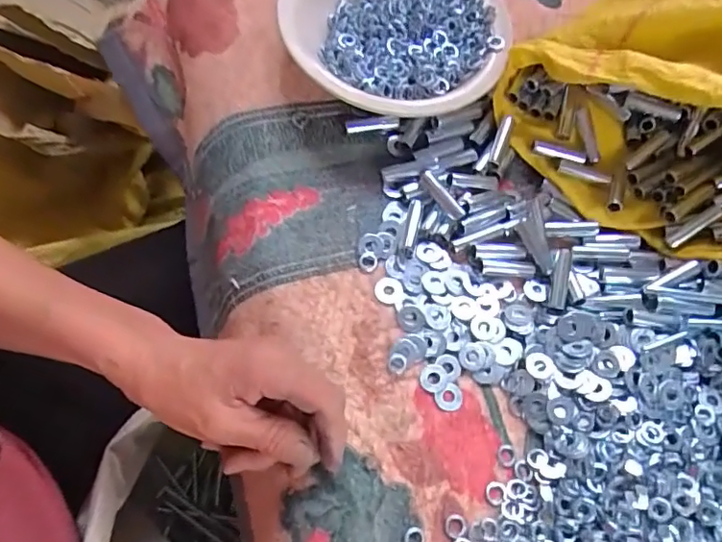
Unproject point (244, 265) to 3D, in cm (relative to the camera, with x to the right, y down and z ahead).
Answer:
(-7.8, -0.3, 38.5)

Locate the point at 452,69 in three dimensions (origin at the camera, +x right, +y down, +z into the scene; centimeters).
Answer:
(6.9, -14.8, 40.6)

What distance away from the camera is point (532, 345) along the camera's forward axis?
1.204 feet

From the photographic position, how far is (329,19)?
1.427ft

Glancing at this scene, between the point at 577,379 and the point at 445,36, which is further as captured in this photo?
the point at 445,36

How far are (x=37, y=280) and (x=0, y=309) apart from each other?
2.5 cm

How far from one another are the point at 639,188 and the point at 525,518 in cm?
25.6

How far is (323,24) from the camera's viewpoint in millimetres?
430

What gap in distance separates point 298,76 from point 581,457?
33.8 centimetres

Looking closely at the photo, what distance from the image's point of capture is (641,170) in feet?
1.348

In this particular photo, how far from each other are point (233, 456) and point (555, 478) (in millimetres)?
199

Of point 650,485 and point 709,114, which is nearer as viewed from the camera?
point 650,485

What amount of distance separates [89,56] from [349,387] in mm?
579

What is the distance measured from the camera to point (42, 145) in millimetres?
654

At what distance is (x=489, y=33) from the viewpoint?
41.1 centimetres

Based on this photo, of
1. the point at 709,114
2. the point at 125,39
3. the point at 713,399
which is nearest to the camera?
the point at 713,399

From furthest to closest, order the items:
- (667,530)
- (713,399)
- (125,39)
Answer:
1. (125,39)
2. (713,399)
3. (667,530)

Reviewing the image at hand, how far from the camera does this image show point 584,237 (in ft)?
1.317

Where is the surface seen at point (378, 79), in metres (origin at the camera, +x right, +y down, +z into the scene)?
(0.014, -0.137, 0.402)

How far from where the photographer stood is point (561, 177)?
0.415 metres

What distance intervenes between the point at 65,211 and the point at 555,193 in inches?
25.15

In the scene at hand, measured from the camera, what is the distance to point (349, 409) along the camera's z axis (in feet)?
1.131

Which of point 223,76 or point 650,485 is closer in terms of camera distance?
point 650,485
